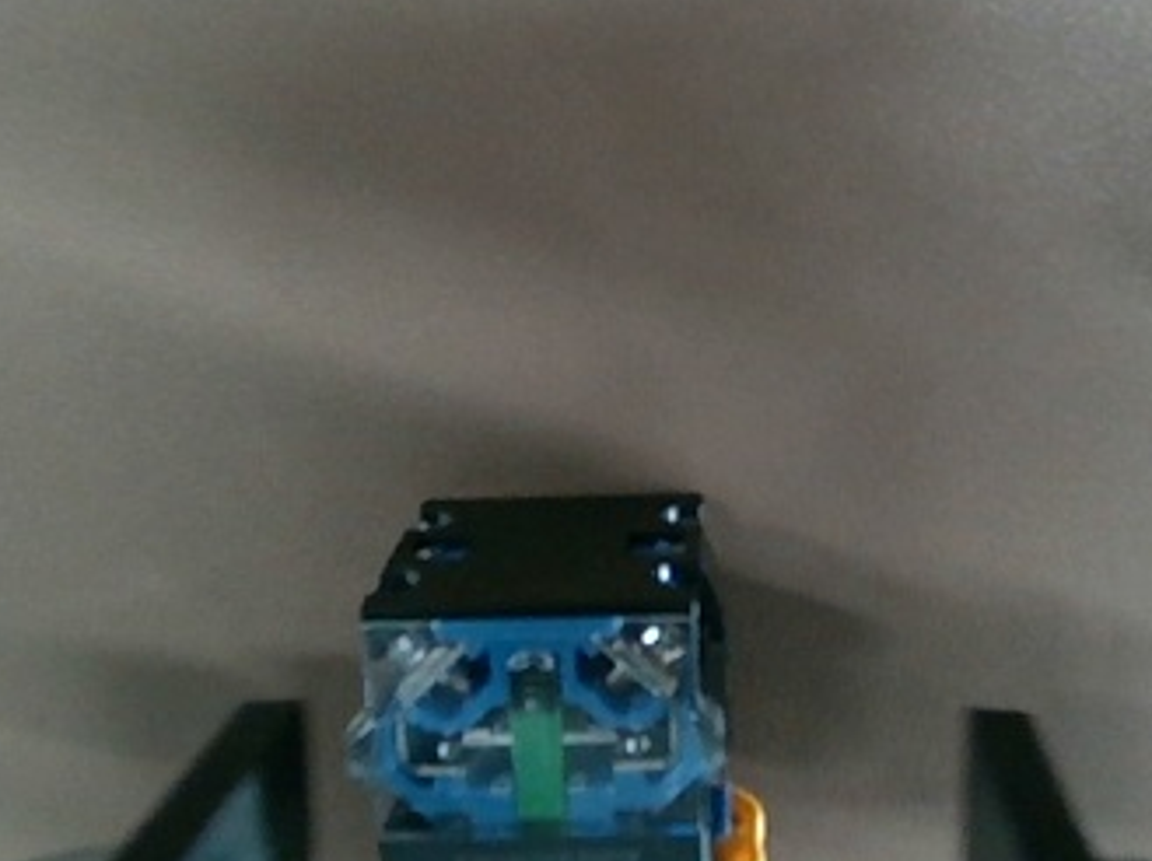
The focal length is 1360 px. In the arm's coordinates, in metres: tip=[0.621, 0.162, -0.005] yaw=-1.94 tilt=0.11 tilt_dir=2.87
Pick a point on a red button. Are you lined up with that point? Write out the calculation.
Red button: at (544, 768)
Spot straight below the gripper: (647, 761)
Offset right in the picture ≈ -0.008 m
Offset up in the picture ≈ 0.020 m
Picture right, in the arm's axes = (cos(yaw), sin(yaw)) = (cos(-1.94), sin(-1.94)) = (-0.361, -0.933)
Picture up, in the arm's axes = (-sin(yaw), cos(yaw)) = (0.933, -0.361)
Move = offset right * picture right + offset up * picture up = -0.008 * (-0.361, -0.933) + 0.020 * (0.933, -0.361) = (0.022, 0.000) m
Target = tip + move = (0.621, 0.162) + (0.022, 0.000) = (0.643, 0.162) m
Length of the move = sqrt(0.022^2 + 0.000^2) = 0.022 m
Lined up (within 0.02 m)? 0.022 >= 0.02, so no
